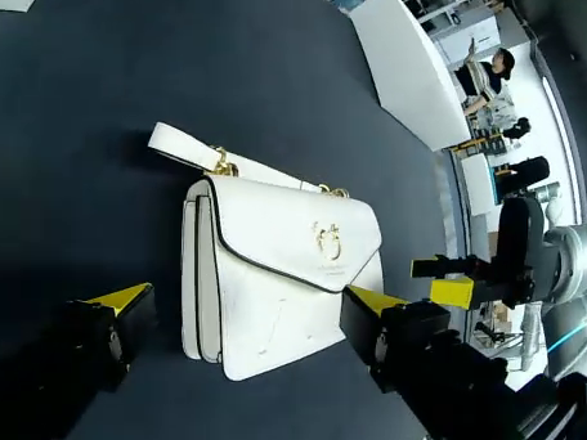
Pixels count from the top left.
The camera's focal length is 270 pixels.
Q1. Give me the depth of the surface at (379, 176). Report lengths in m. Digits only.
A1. 0.446

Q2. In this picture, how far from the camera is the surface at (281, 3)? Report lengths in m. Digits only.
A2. 0.357

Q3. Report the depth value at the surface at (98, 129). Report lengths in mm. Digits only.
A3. 155

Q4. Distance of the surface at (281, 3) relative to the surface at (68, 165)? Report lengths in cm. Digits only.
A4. 42.3

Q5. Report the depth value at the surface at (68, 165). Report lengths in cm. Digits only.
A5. 13.8

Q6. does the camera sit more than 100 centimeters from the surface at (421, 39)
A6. nope

